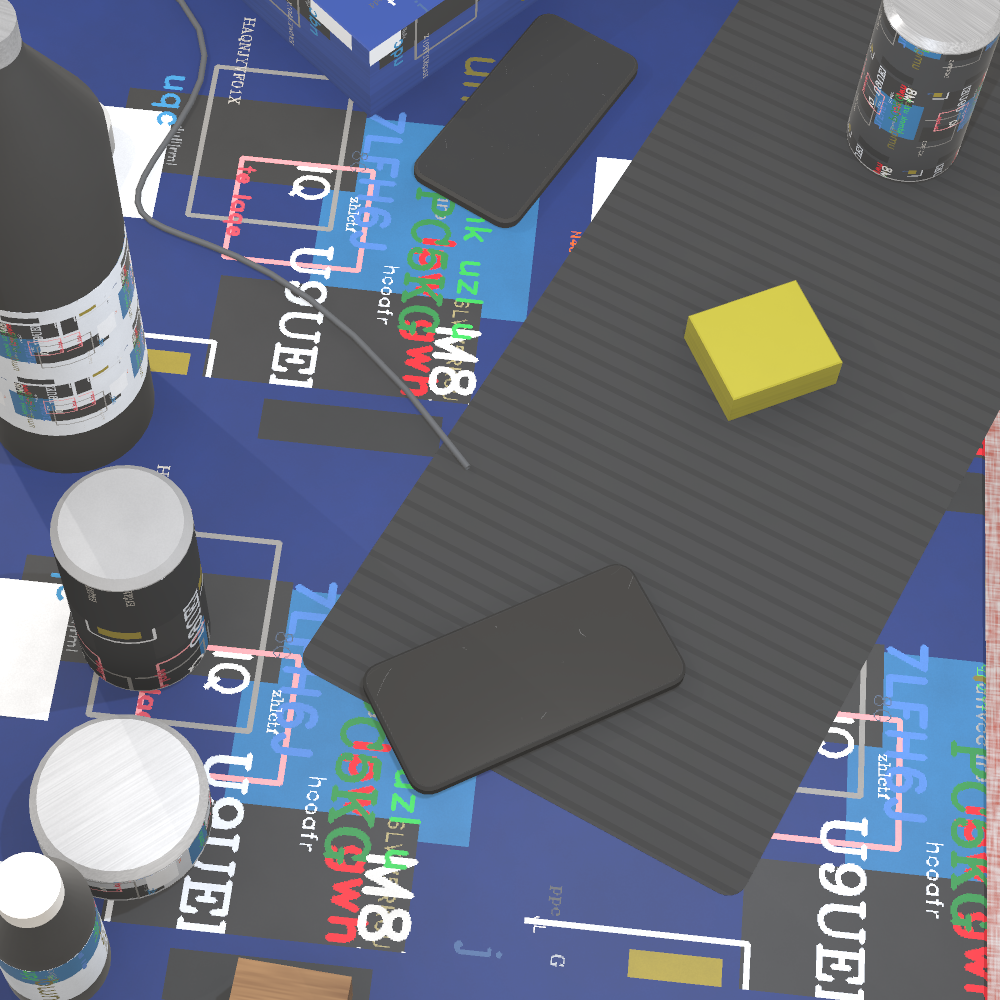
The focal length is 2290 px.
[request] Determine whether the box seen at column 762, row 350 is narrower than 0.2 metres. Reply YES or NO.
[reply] YES
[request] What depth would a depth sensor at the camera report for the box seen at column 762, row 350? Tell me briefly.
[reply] Depth: 1.23 metres.
